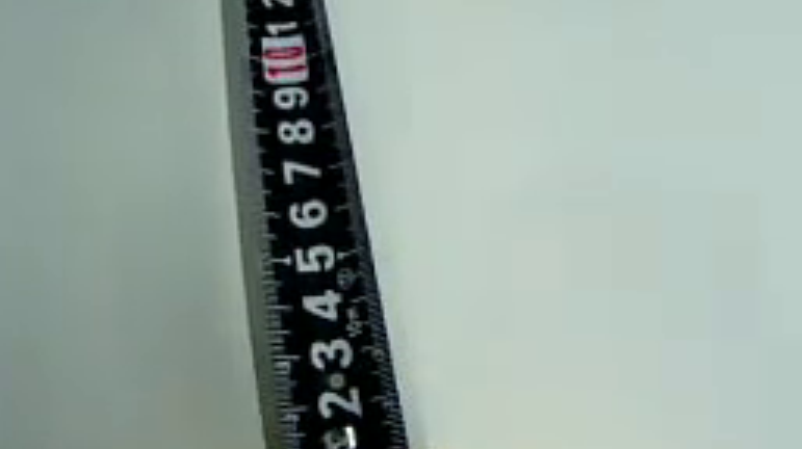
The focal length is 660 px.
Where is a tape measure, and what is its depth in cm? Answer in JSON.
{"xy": [335, 428], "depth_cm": 12.1}
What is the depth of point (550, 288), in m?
0.146
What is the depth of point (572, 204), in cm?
15.5
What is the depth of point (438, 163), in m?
0.159
